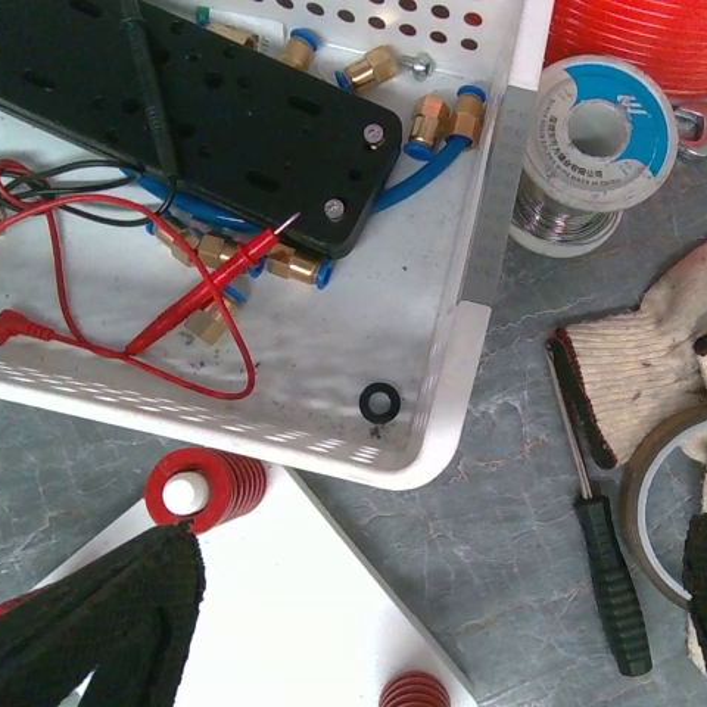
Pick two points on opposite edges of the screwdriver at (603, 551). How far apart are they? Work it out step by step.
Physical span ≈ 14.2 cm
Endpoints: (546, 349), (638, 675)
Span in pixels = √((638 − 546)² + (675 − 349)²) = 339 px
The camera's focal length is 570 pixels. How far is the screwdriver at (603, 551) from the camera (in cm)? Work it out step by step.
Distance = focal length × physical span ÷ span in pixels = 570 × 14.2 ÷ 339 = 23.9 cm
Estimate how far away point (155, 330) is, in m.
0.252
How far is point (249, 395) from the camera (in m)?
0.258
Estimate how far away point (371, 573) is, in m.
0.241
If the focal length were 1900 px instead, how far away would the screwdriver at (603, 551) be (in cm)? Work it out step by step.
Distance = focal length × physical span ÷ span in pixels = 1900 × 14.2 ÷ 339 = 79.6 cm
